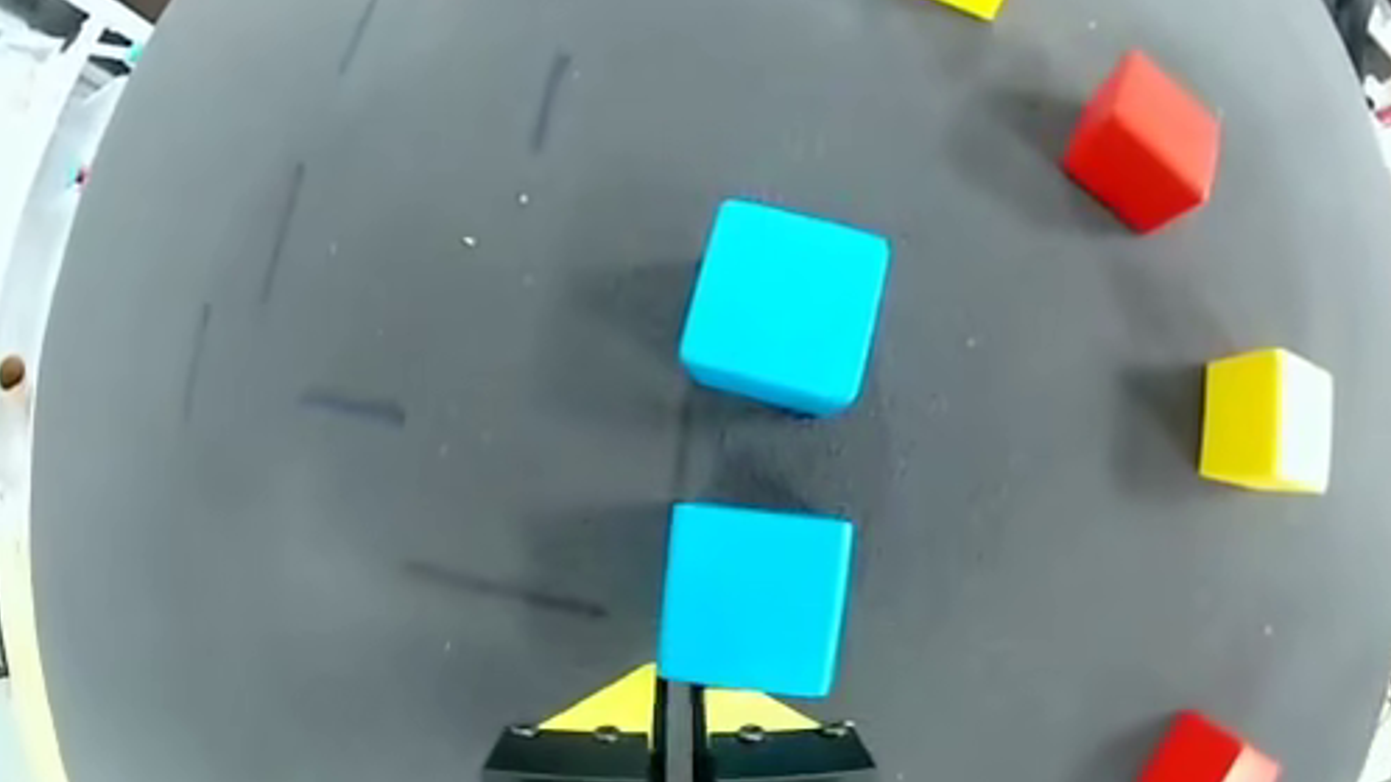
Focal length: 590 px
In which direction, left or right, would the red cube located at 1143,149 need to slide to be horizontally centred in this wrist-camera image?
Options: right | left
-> left
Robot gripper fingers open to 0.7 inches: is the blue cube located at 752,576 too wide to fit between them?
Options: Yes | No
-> Yes
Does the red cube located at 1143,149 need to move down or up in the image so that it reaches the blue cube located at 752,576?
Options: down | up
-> down
